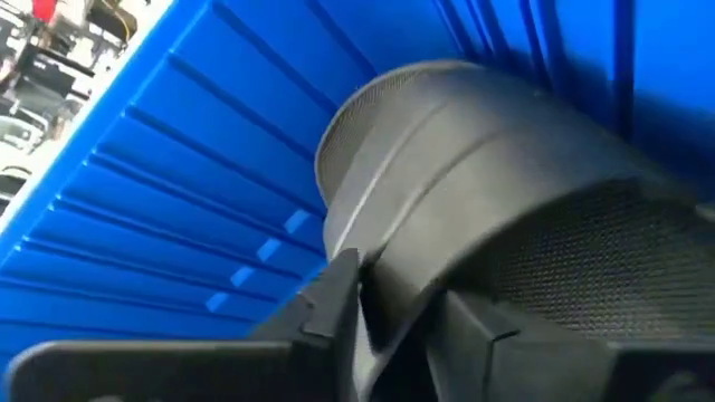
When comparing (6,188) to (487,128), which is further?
(6,188)

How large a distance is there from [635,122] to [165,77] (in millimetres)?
185

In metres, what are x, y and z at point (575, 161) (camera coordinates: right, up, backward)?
(0.050, 0.010, -0.083)

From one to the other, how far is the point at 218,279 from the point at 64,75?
18.806ft

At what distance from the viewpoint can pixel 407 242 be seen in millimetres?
90

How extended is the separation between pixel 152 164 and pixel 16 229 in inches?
2.85

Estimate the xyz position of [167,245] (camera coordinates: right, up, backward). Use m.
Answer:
(-0.119, -0.025, -0.223)

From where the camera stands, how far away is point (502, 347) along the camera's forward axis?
0.06m

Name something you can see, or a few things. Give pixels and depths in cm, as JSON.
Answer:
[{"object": "black slide", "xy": [384, 296], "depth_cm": 9.0}]

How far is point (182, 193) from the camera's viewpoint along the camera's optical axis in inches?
8.02

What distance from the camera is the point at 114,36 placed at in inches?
187.05

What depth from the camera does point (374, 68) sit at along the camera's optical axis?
0.20 meters

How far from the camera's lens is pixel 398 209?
0.319 ft

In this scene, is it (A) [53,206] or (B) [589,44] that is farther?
(A) [53,206]

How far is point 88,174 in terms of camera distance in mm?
176

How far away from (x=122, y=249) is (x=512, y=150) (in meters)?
0.22

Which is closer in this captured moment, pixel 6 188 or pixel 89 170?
pixel 89 170

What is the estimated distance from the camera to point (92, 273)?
8.33 inches
